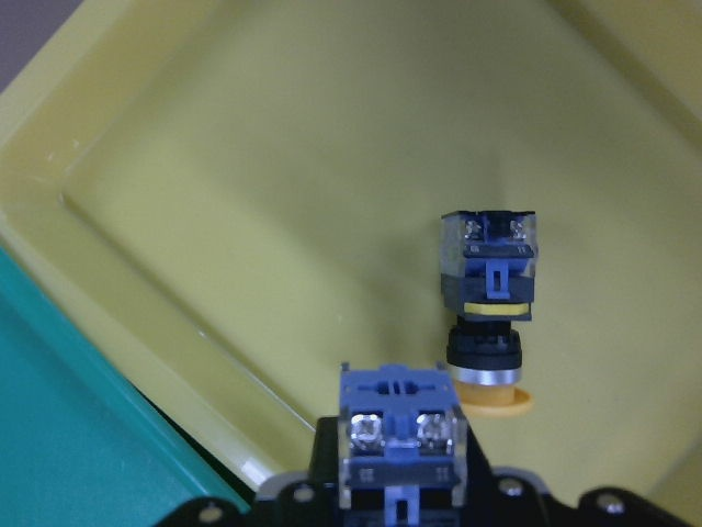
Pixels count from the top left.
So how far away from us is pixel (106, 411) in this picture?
21.6 centimeters

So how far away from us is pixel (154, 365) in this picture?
19.2 centimeters

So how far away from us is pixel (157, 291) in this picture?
21.8 centimeters

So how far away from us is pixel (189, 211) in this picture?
21.8 centimeters

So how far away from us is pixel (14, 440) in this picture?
21.7 centimeters

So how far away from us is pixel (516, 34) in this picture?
21.9 centimeters

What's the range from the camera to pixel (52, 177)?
21.0 centimeters

